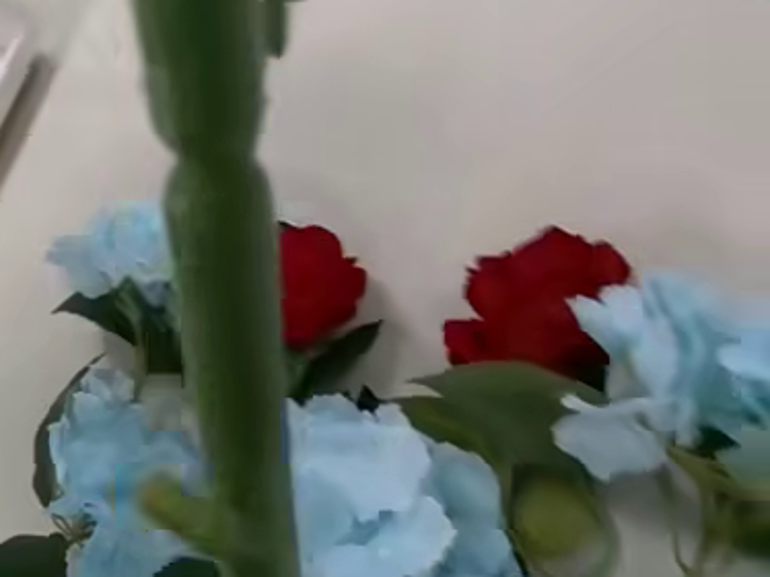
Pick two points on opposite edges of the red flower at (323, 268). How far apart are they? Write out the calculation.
Real size ≈ 6.0 cm
Opposite edges: (323, 227), (323, 338)
Size in the image = 338 − 227 = 111 px
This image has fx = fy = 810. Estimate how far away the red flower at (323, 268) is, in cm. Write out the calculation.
Distance = focal length × real size ÷ size in the image = 810 × 6.0 ÷ 111 = 43.8 cm
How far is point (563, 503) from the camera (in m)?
0.342
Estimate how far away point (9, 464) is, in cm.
61.4
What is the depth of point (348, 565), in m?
0.293
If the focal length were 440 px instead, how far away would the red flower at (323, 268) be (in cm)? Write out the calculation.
Distance = focal length × real size ÷ size in the image = 440 × 6.0 ÷ 111 = 23.8 cm
